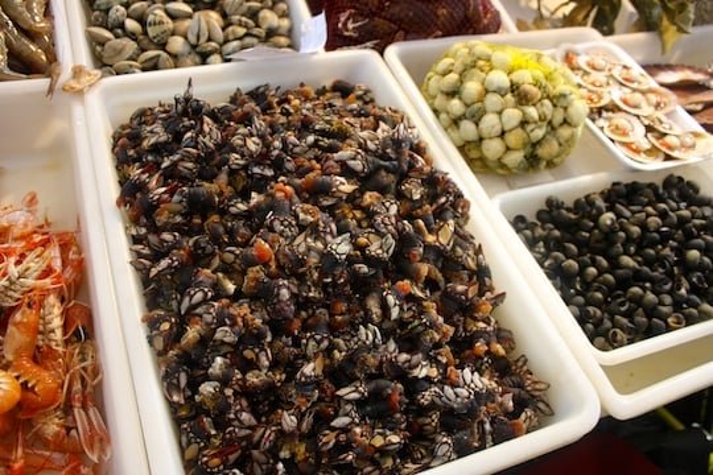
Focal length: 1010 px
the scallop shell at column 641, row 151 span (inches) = 2.4
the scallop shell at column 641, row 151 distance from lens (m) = 1.166
